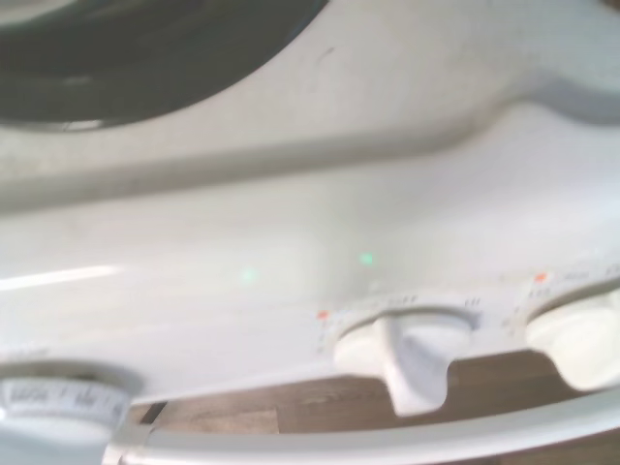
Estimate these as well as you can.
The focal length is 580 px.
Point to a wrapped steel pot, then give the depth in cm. There isn't a wrapped steel pot in this view.
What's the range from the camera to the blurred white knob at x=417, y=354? 19.6 centimetres.
